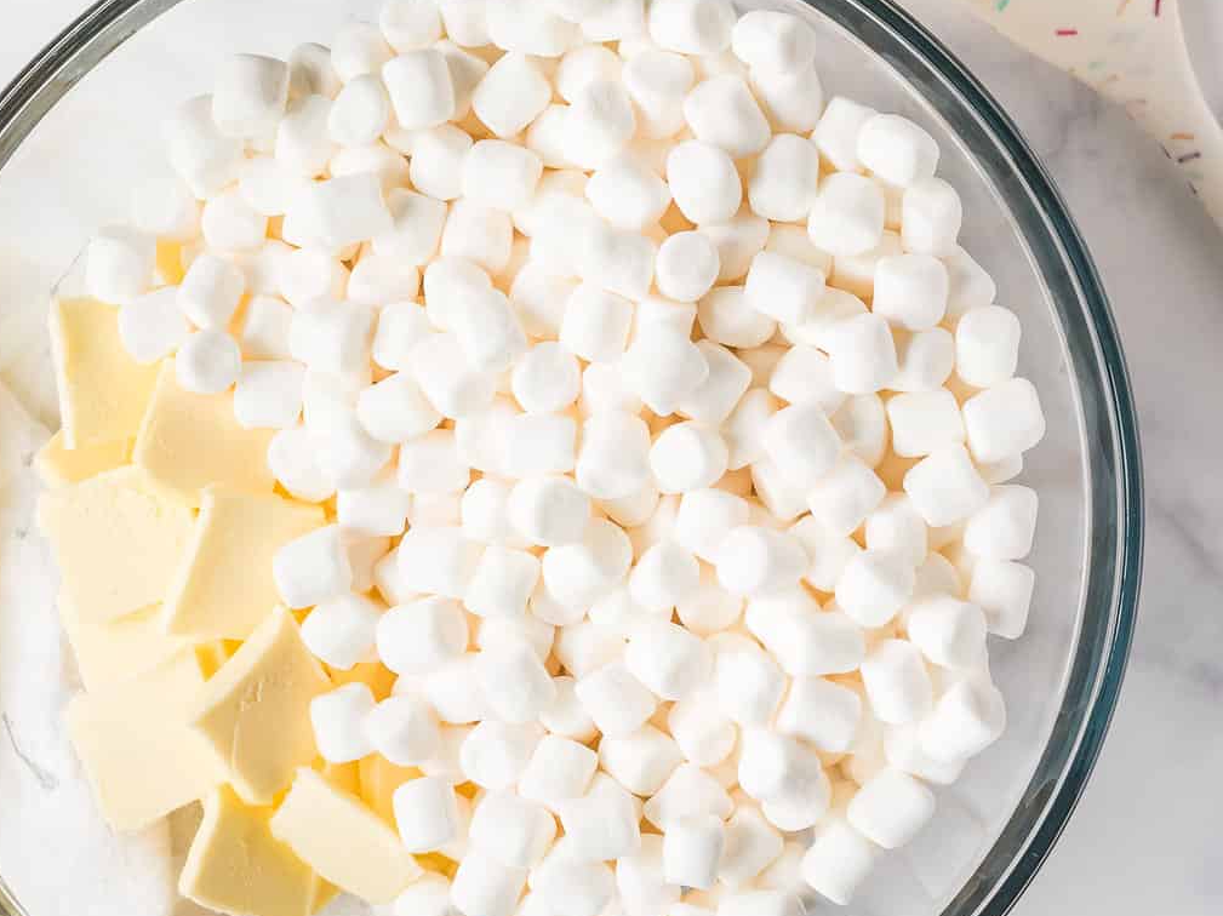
the butter pat at (262,710) estimated length (cm):
3.8
depth reading for the glass mixing bowl at (13,671) (cm):
51.1
